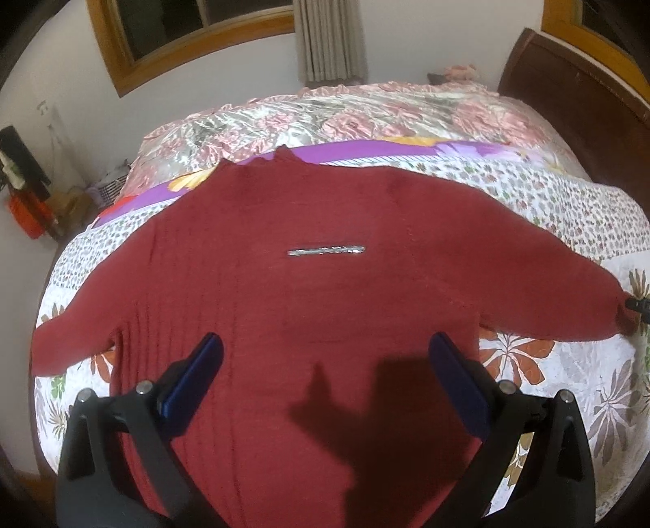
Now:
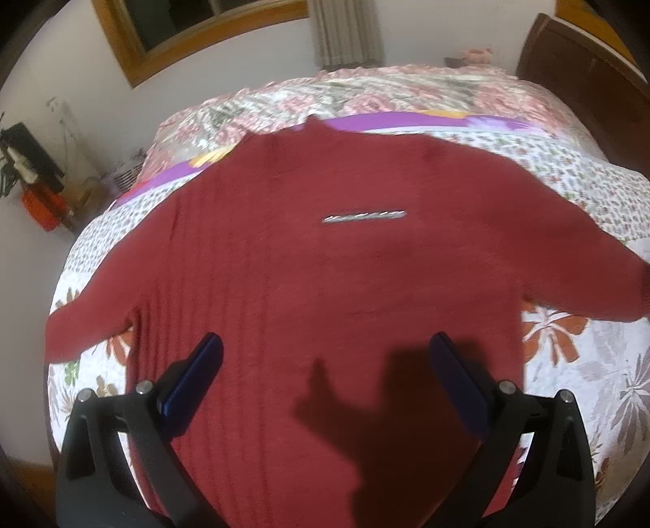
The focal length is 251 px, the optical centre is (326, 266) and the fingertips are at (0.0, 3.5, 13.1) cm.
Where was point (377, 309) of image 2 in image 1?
[336, 338]
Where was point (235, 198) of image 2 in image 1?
[207, 228]
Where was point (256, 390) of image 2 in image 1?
[227, 410]
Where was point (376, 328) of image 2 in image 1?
[336, 356]
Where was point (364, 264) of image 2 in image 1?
[325, 296]
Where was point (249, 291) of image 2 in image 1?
[219, 318]
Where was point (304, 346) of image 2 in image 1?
[268, 372]
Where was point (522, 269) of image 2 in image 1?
[481, 298]
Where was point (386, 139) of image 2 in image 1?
[351, 171]
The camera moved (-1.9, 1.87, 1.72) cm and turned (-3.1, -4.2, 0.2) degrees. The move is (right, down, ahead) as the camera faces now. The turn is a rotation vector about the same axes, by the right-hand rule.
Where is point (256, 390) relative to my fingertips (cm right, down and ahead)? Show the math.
Match in image 1: (227, 410)
Lens distortion: too large to triangulate
Depth ≈ 21.1 cm
Right of the camera ≈ -6.6 cm
Down from the camera ≈ 11.8 cm
Offset = (right, down, depth) - fingertips = (-6.6, 11.8, 21.1) - (0.0, 3.5, 13.1) = (-6.6, 8.3, 8.0) cm
Is that point where the fingertips would close? no
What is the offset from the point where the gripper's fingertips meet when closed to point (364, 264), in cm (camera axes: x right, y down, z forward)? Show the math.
Match in image 1: (325, 296)
Lens distortion: small
Corrected for the turn = (325, 296) rotated by (3.1, 4.2, -0.2) degrees = (343, 282)
Shift in x = 343 - 364 = -21 px
Pixels from centre = 343 - 326 = 17 px
Depth = (focal length * move right - pixels from centre * move ahead) / shift = (251 * (-1.9) - 17 * 1.72) / (-21) = (-476.9 - 29.24) / (-21) = -506.14 / (-21) = 24.1 cm
Right of the camera = (x - centre x) * depth / focal length = (364 - 326) * 24.1 / 251 = 3.6 cm
Down from the camera = (y - centre y) * depth / focal length = (264 - 266) * 24.1 / 251 = -0.2 cm
Offset = (right, down, depth) - fingertips = (3.6, -0.2, 24.1) - (0.0, 3.5, 13.1) = (3.6, -3.7, 11.0) cm
Is that point where the fingertips would close? no
